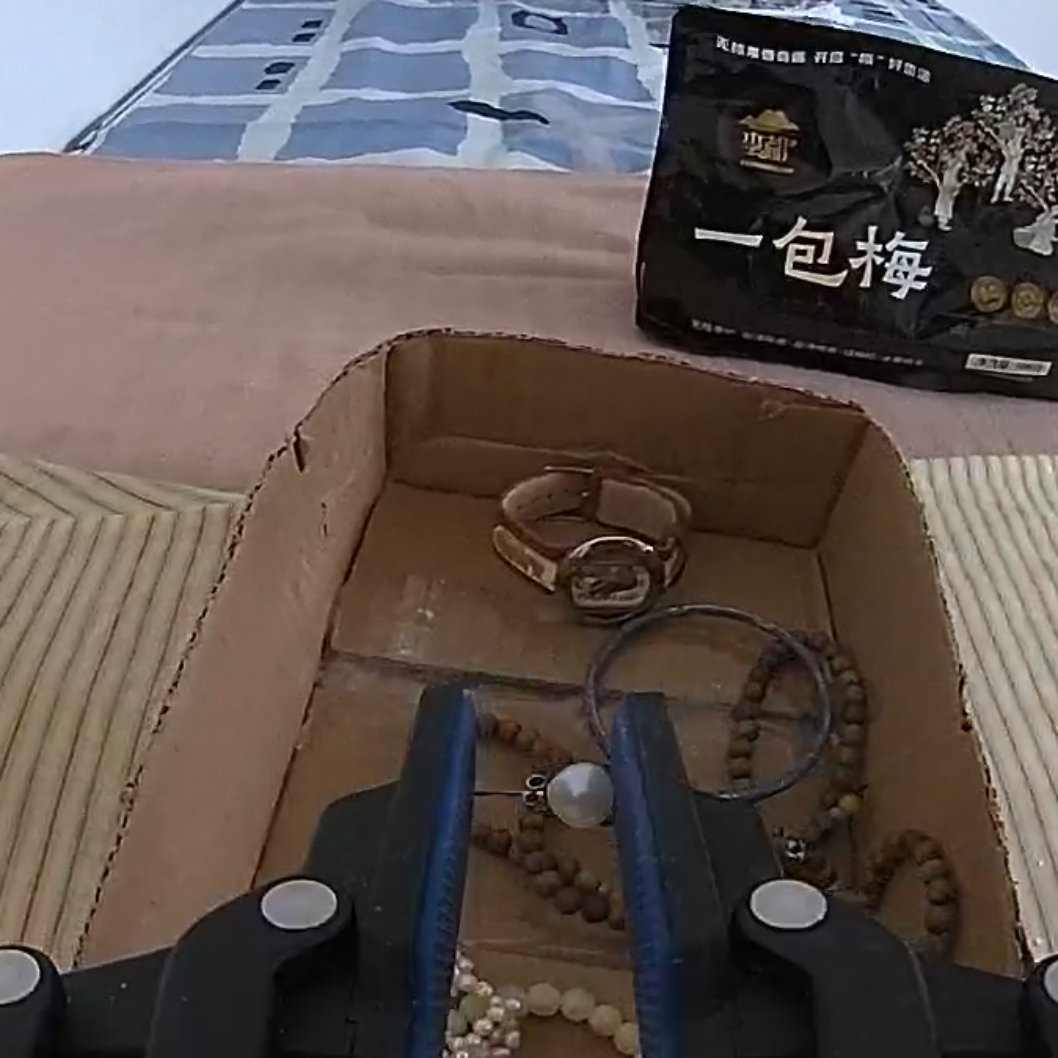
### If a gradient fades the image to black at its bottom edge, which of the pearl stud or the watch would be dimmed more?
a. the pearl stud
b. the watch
a. the pearl stud

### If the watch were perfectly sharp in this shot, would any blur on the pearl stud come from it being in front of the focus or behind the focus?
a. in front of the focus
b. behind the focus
a. in front of the focus

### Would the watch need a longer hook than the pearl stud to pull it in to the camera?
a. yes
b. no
a. yes

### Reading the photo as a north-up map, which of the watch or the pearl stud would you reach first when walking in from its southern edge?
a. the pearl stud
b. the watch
a. the pearl stud

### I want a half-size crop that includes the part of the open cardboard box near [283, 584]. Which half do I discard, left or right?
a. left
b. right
b. right

